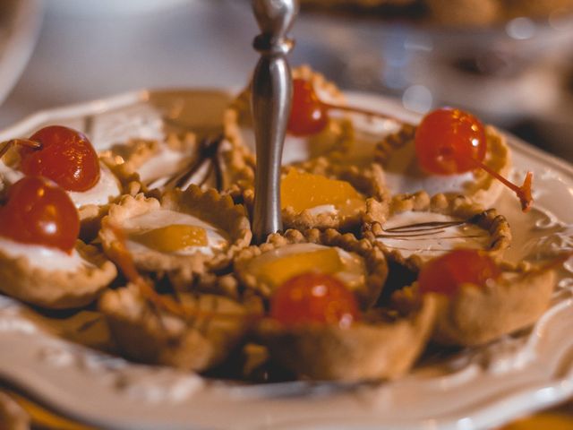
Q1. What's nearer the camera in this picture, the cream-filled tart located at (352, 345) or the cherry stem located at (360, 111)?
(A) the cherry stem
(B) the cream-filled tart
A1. B

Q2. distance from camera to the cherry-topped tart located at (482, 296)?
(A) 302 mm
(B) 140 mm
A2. A

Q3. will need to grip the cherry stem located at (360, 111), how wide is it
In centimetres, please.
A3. 0.2 cm.

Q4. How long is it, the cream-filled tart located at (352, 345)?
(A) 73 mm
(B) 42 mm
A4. B

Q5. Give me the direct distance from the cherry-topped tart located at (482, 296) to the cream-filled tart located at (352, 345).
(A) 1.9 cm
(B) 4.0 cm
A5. B

